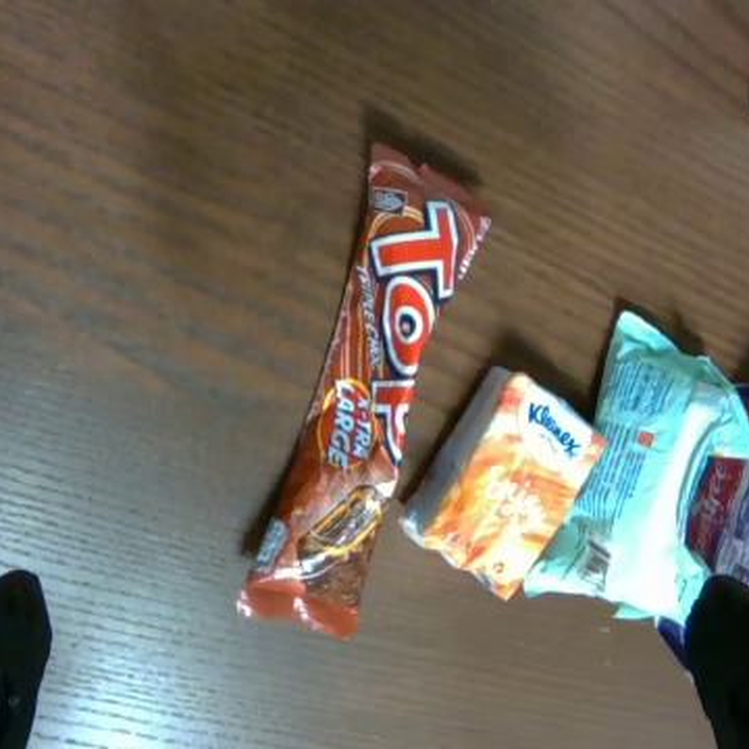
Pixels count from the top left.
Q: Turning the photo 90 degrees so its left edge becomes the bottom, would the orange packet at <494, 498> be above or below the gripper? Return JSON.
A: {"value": "above"}
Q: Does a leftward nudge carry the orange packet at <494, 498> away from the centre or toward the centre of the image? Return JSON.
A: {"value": "toward the centre"}
